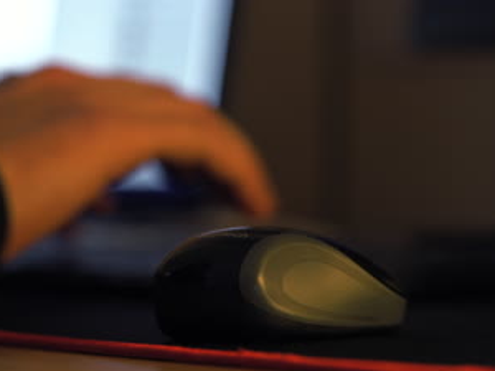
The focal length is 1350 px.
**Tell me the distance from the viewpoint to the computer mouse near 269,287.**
18.4 inches

